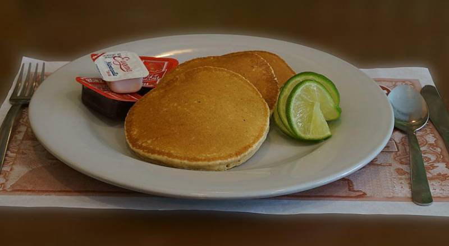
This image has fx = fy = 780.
Tell me how far into the scene the golden brown pancake at (198, 121) sits, measured from the camera. Answer in a sentence.
The estimated depth of the golden brown pancake at (198, 121) from the camera is 590 mm.
Tell me how far into the scene the lime slice at (297, 81) sits, measured from the camera. Answer in a sentence.
The estimated depth of the lime slice at (297, 81) from the camera is 641 mm.
Tell me how far into the scene the metal spoon sits, measured from the camera. Answer in a sentence.
The estimated depth of the metal spoon from the camera is 654 mm.
Could you tell me the width of the lime slice at (297, 81)? Answer in a sentence.
Edge to edge, the lime slice at (297, 81) spans 47 mm.
